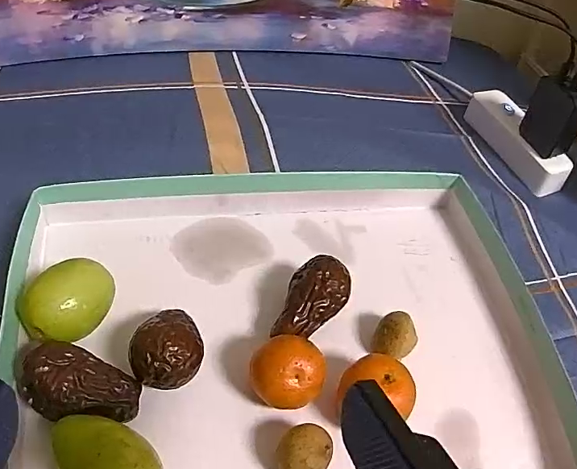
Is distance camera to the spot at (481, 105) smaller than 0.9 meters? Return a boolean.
true
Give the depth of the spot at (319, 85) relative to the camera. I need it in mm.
440 millimeters
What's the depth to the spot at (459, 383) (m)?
0.257 meters
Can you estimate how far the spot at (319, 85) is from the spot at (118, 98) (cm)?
18.0 centimeters
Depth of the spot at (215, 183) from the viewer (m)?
0.295 meters
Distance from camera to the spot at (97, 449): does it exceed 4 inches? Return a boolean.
true
